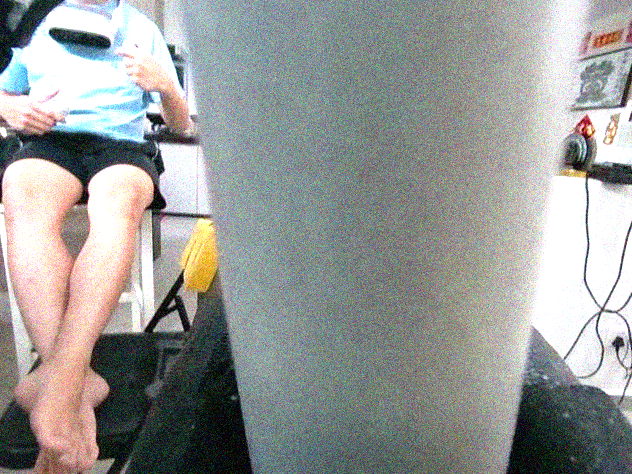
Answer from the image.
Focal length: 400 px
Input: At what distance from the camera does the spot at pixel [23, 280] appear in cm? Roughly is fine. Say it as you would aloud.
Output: Eighty-six centimetres.
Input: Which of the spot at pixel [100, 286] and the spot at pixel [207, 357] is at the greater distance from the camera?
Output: The spot at pixel [100, 286].
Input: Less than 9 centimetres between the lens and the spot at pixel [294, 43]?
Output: Yes.
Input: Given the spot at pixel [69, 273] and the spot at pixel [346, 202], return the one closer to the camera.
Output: The spot at pixel [346, 202].
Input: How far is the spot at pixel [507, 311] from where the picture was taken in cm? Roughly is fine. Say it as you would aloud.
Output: Five centimetres.
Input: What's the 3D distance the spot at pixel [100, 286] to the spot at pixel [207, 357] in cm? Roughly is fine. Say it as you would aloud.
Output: Ninety-two centimetres.
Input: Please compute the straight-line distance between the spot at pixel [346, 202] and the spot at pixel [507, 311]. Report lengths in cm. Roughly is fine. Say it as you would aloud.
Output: Three centimetres.
